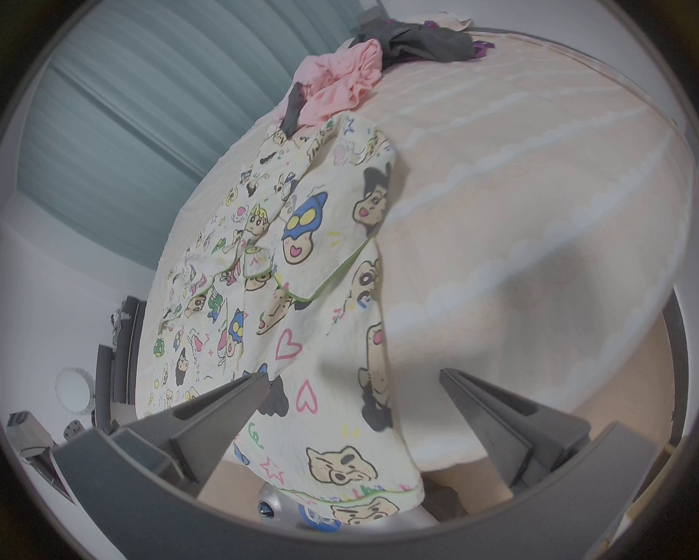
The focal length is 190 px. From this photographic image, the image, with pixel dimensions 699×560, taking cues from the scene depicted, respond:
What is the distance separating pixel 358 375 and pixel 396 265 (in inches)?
2.93

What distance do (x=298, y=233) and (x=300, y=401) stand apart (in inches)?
4.50

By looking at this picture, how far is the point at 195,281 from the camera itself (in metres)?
0.290

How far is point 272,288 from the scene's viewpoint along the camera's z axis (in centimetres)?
15.6

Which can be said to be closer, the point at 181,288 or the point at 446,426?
the point at 446,426

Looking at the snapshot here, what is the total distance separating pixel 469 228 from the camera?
10.9 centimetres

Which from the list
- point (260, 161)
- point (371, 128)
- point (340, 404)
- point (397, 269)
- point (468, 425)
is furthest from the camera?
point (260, 161)

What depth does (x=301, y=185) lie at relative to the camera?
219mm

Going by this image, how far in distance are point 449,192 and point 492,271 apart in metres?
0.069

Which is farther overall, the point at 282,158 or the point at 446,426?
the point at 282,158

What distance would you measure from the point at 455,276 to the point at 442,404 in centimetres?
7.3

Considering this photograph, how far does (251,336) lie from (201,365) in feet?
0.446

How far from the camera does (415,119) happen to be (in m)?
0.175

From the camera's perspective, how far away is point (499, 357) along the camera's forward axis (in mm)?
78

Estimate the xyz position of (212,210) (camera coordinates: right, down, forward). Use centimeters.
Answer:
(-38.7, -19.6, 43.9)

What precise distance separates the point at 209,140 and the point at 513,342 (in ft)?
6.055

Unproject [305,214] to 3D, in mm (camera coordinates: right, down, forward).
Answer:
(-31, -47, 130)

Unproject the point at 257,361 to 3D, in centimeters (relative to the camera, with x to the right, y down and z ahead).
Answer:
(-7.3, 6.5, 13.3)

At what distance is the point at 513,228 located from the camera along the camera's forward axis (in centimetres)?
9.4

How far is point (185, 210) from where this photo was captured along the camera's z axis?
2.904 ft

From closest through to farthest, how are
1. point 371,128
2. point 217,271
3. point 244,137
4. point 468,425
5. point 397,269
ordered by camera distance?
point 468,425 → point 397,269 → point 371,128 → point 217,271 → point 244,137

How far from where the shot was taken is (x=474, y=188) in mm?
115

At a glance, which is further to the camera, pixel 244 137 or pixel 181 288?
pixel 244 137
